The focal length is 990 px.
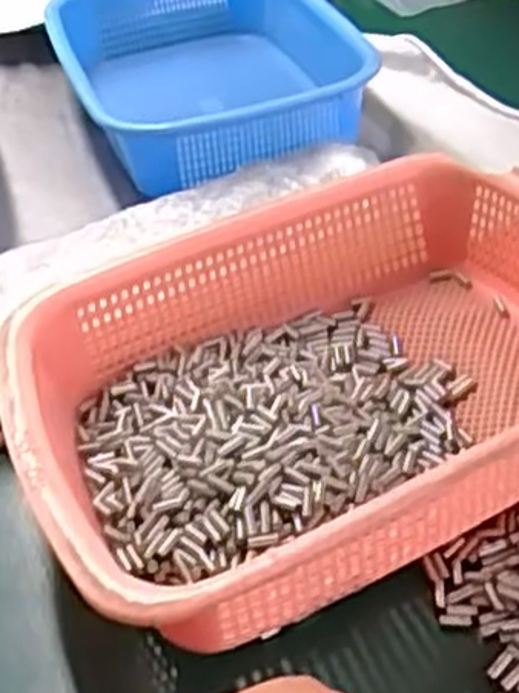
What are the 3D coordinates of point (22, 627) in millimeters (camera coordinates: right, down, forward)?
(-100, 118, 460)

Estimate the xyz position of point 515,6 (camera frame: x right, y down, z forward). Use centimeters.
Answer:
(24.6, -32.8, 91.1)

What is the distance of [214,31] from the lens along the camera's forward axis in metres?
0.869

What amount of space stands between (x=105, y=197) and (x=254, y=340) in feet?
0.708

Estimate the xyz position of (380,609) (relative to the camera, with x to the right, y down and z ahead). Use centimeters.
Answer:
(5.4, 11.4, 45.1)

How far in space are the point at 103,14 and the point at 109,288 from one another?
40.5 centimetres

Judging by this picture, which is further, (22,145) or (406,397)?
(22,145)

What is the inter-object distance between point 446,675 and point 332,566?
0.064 meters

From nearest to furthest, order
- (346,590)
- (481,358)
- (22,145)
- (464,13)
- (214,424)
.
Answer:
(346,590)
(214,424)
(481,358)
(22,145)
(464,13)

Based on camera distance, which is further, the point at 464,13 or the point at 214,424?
the point at 464,13

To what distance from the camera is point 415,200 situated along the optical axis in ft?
1.883

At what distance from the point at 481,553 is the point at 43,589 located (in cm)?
19.5

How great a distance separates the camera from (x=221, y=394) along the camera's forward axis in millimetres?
497

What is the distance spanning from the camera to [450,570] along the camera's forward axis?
444 mm

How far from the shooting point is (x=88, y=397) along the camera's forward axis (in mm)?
536

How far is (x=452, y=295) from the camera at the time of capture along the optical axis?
573mm

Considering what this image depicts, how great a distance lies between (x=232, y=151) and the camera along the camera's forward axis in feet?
2.199

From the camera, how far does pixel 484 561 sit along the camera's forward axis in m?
0.445

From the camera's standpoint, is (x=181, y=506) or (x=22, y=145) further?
(x=22, y=145)

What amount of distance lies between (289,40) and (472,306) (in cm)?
40.3

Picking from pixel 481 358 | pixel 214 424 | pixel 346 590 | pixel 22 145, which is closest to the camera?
pixel 346 590

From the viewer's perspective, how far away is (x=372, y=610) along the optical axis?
452 mm

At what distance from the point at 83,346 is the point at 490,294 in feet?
0.742
